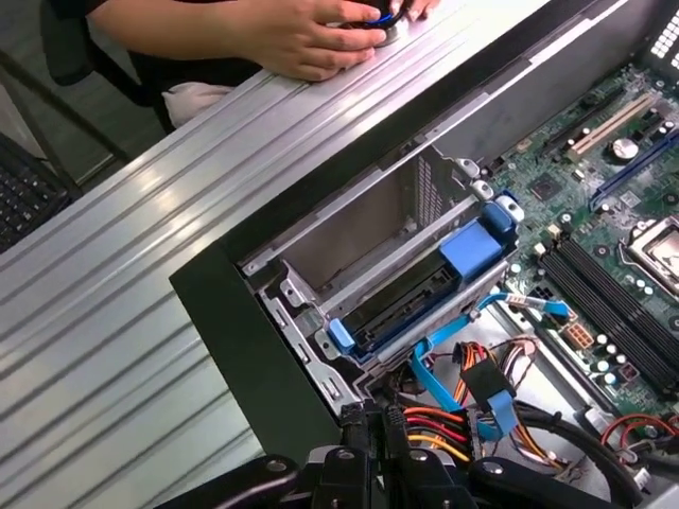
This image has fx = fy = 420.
Tell me which of the disk seen at (408, 305) and the spot at pixel (592, 159) is more distant from the lens.
spot at pixel (592, 159)

Identify whichever of the spot at pixel (331, 160) and the grey drive cage seen at (371, 227) lies farther from the camera.
grey drive cage seen at (371, 227)

Quick one: depth of the spot at pixel (355, 41), in mm? Leave out the unit.
441

